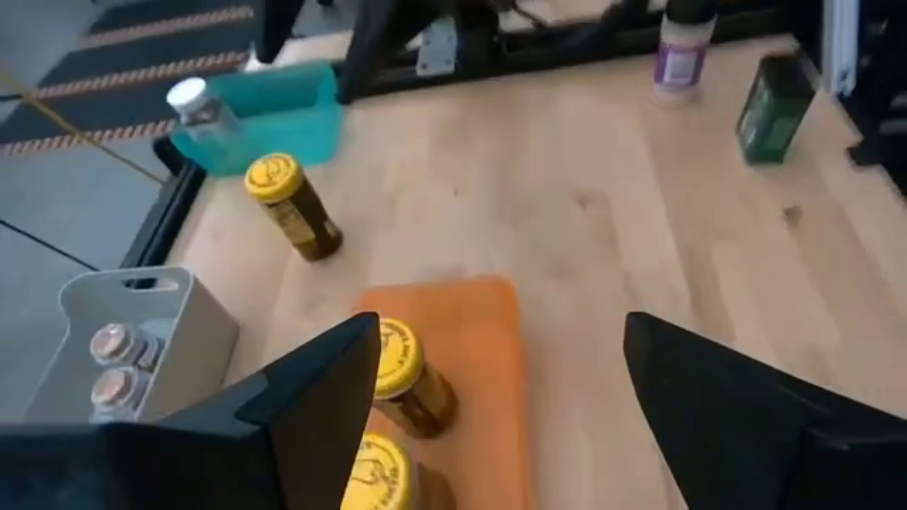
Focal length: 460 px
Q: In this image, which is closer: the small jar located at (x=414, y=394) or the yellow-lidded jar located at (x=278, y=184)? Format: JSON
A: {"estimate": "small jar"}
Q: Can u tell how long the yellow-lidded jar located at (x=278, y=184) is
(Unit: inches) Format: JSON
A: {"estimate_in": 4}
